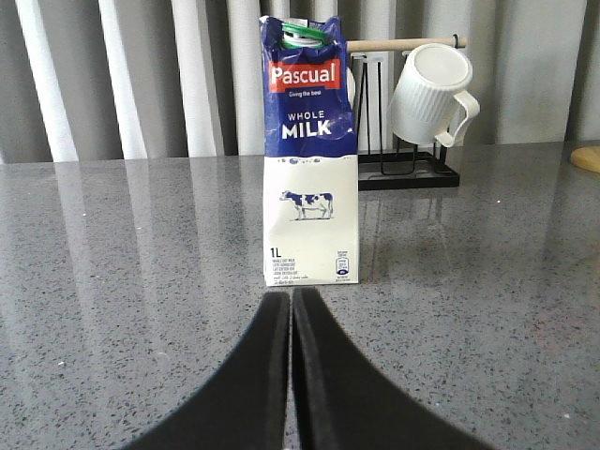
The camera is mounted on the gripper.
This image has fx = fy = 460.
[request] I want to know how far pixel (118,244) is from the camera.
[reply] 45.0 cm
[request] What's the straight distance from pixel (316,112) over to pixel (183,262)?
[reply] 18.7 cm
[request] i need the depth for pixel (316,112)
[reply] 31.6 cm
